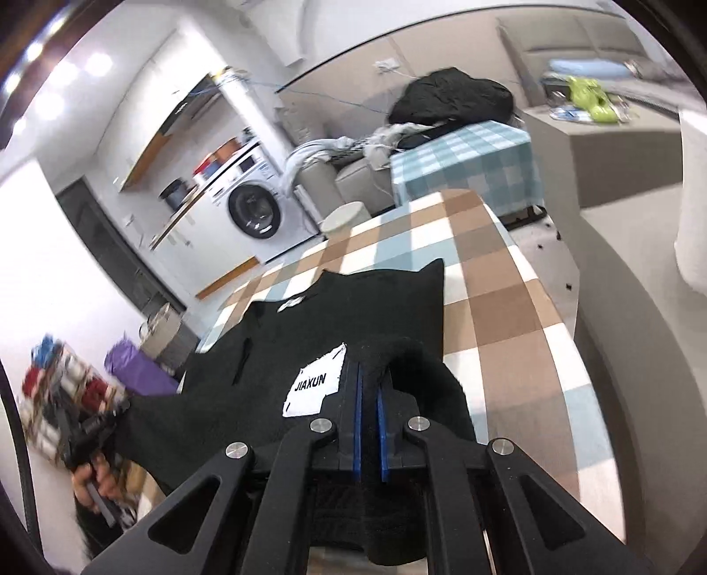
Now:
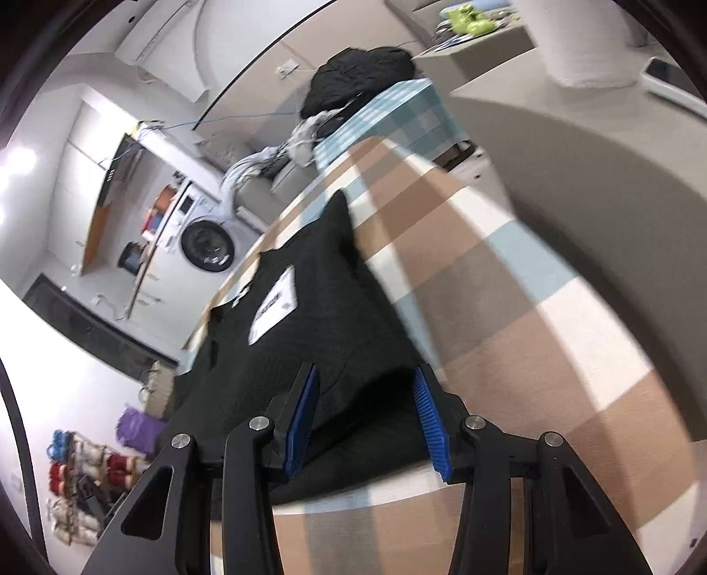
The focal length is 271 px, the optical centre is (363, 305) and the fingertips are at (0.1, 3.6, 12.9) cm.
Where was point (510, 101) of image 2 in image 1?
[631, 266]
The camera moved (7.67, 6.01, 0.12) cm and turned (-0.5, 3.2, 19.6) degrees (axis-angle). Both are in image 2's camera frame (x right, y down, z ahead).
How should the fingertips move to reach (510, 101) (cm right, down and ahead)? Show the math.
Match in image 1: (631, 266)
Lens distortion: too large to triangulate
Depth by eye ≈ 14.3 cm
Right of the camera ≈ 11.5 cm
Down from the camera ≈ -15.9 cm
From the fingertips = (right, down, depth) - fingertips = (11.5, -15.9, 14.3) - (0.1, 3.6, 12.9) = (11.4, -19.5, 1.4) cm
Between the fingers? no
